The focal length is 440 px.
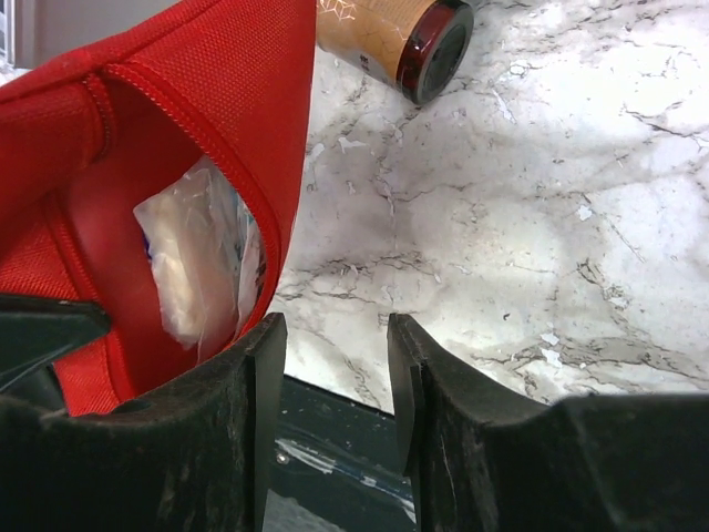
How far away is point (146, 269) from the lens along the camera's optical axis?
0.164 m

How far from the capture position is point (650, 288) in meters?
0.197

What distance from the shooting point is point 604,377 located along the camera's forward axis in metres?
0.219

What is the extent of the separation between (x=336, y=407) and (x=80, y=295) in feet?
0.683

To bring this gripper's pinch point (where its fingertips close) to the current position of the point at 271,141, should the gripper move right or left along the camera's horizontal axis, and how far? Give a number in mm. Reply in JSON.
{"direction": "left", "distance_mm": 18}

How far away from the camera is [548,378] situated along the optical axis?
0.766 ft

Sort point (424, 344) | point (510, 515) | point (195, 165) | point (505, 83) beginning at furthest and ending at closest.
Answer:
point (505, 83) → point (195, 165) → point (424, 344) → point (510, 515)

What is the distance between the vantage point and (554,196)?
0.206 meters

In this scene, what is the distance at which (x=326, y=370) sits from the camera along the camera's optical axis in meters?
0.315

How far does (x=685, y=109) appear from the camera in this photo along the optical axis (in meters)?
0.173

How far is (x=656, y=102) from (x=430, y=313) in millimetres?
148

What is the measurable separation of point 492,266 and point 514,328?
3.6 centimetres

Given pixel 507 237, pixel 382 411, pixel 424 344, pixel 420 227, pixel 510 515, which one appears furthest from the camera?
pixel 382 411

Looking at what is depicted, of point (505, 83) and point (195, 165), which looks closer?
point (195, 165)

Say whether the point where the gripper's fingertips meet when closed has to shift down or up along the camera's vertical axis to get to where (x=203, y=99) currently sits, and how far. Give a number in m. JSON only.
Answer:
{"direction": "up", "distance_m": 0.061}

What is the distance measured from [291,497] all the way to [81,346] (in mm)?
280

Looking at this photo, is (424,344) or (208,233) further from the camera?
(208,233)

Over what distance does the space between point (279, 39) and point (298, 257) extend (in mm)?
175

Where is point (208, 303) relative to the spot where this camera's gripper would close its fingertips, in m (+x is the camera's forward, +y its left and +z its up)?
(0.023, 0.052, 0.004)

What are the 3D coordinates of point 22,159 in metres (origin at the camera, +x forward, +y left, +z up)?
(0.109, 0.085, 0.028)

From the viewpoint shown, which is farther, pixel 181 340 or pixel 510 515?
pixel 181 340

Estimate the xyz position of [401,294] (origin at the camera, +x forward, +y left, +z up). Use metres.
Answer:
(0.265, -0.027, -0.016)

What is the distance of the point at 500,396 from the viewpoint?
7.8 cm

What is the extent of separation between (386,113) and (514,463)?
0.714 feet

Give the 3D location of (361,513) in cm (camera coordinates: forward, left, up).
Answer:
(33.8, -0.4, -19.1)

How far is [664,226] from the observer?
18.8 cm

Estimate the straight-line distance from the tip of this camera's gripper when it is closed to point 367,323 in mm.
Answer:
136
